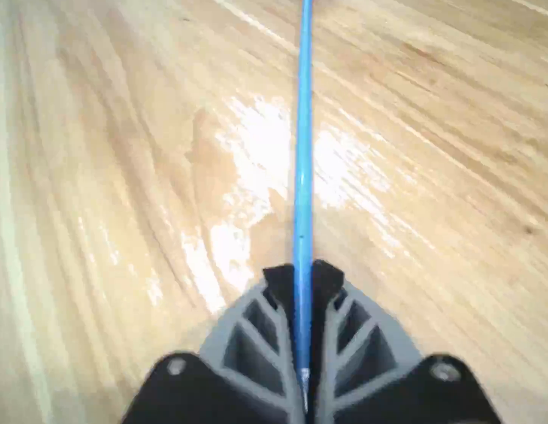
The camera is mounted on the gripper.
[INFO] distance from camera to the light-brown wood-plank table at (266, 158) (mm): 155
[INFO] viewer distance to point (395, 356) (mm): 82
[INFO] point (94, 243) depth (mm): 137
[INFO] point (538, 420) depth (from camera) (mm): 85
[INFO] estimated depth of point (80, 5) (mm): 293
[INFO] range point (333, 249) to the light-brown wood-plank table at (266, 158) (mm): 52
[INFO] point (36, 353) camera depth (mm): 112
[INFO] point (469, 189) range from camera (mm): 136
